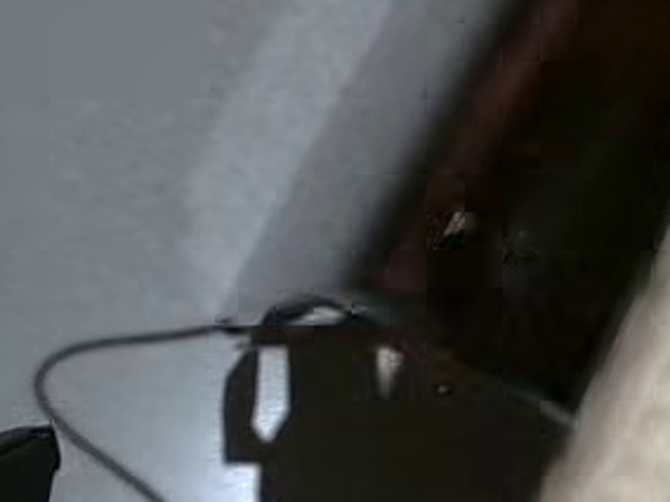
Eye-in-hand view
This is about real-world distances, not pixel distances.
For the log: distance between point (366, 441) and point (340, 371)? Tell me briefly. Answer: The distance of point (366, 441) from point (340, 371) is about 4.3 cm.
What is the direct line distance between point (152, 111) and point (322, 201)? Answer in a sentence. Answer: In the real scene, point (152, 111) and point (322, 201) are separated by 11.0 cm, point to point.
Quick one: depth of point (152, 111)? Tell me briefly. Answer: The camera is separated from point (152, 111) by 54.5 cm.
